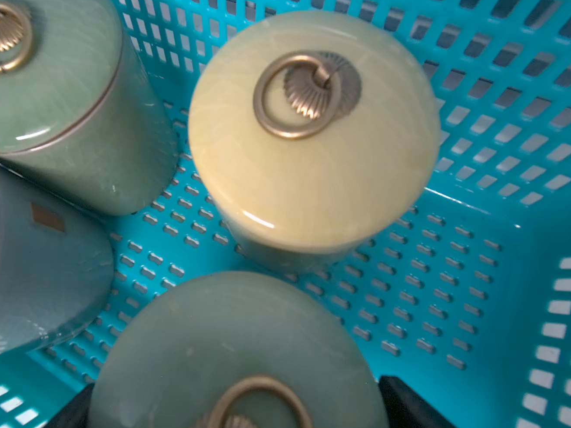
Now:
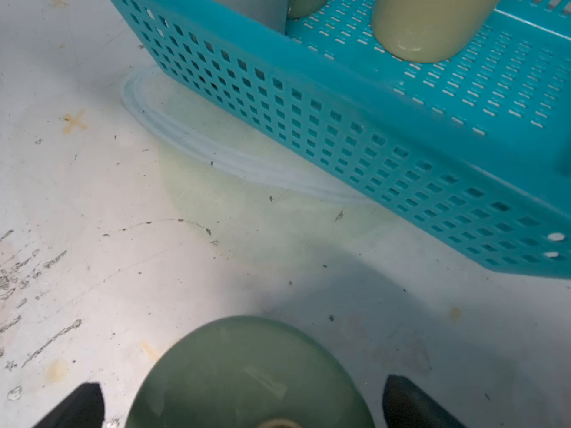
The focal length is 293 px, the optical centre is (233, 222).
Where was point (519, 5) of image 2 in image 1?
hidden
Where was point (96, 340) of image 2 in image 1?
out of view
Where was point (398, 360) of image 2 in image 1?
out of view
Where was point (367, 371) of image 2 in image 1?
out of view
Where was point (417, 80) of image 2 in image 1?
hidden
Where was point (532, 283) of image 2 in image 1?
out of view
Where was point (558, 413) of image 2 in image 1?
out of view
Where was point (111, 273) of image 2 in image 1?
out of view
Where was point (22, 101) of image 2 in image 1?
out of view
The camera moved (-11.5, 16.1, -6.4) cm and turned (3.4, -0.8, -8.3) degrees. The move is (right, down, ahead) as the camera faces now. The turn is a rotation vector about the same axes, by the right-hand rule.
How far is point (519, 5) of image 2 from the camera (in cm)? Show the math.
Match in image 1: hidden, so can't triangulate
Estimated depth ≈ 23.2 cm
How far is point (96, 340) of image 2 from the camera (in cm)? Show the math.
Match in image 1: out of view, so can't triangulate
Estimated depth ≈ 18.3 cm
